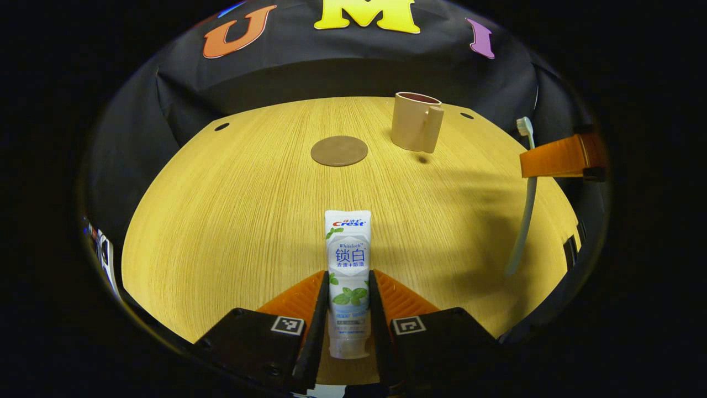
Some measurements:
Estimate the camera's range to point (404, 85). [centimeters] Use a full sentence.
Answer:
From where the picture was taken, point (404, 85) is about 45.6 cm away.
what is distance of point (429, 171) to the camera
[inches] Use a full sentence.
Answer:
The camera sees point (429, 171) at a depth of 9.2 in.
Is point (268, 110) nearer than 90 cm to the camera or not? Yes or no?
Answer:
Yes.
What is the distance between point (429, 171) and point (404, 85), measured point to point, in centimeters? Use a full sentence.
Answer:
A straight line from point (429, 171) to point (404, 85) would be 46.9 cm long.
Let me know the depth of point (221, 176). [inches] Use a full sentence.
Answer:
From the viewpoint of this photo, point (221, 176) is 9.1 in away.
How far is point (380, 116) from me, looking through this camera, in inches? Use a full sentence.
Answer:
The distance between the lens and point (380, 116) is 14.2 in.
